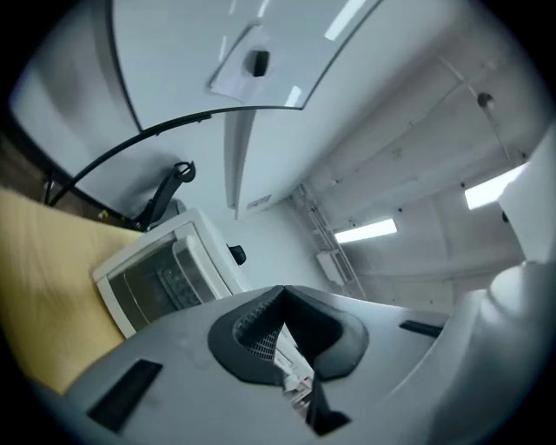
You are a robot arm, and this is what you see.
[request] Which is closer: pixel (267,135), pixel (337,156)?
[A] pixel (267,135) [B] pixel (337,156)
[reply] [A] pixel (267,135)
[request] Which is closer: pixel (343,239), pixel (373,232)?
[A] pixel (373,232) [B] pixel (343,239)
[reply] [A] pixel (373,232)
[request] Which is closer: pixel (301,170), pixel (339,107)?
[A] pixel (339,107) [B] pixel (301,170)
[reply] [A] pixel (339,107)
[request] Estimate the real-world distance between pixel (301,170) and pixel (267,135).
[A] 4.3 feet [B] 6.9 feet
[reply] [A] 4.3 feet
[request] If I'm looking through this camera, how far away is pixel (349,237)?
[A] 7.0 feet [B] 13.9 feet
[reply] [A] 7.0 feet
[request] Can you estimate how far pixel (339,107) is from pixel (373,232)?
[A] 2.0 feet [B] 3.3 feet [C] 1.3 feet [D] 5.5 feet
[reply] [D] 5.5 feet
[request] Tell me the distance between pixel (337,156) and pixel (349,237).
[A] 2.7 feet [B] 4.6 feet [C] 13.8 feet [D] 8.0 feet
[reply] [B] 4.6 feet
